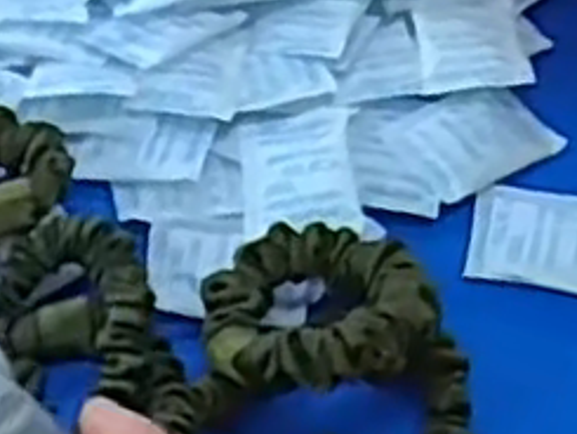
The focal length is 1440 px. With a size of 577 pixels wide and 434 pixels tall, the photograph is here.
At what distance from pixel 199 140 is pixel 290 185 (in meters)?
0.033

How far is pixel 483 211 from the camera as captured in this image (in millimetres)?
414

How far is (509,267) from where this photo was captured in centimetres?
39.9

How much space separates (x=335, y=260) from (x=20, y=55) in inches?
5.10

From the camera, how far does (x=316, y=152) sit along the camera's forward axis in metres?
0.416

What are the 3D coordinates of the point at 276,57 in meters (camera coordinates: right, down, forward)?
(-0.004, -0.049, 0.441)

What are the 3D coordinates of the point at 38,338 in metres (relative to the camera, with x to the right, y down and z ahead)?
(-0.065, 0.032, 0.378)

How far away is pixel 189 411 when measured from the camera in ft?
1.169

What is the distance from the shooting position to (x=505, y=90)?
0.438 metres

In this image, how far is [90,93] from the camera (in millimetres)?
431

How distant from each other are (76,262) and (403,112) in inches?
4.37

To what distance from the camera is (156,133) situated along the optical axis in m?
0.422

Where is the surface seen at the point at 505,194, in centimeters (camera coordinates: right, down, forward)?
(6.3, -0.7, 41.7)

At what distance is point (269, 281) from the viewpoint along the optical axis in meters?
0.378

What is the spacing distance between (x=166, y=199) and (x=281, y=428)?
0.077 meters

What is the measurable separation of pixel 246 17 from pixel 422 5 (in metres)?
0.057

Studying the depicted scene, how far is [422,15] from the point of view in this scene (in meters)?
0.455

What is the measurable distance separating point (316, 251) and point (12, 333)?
8.3cm
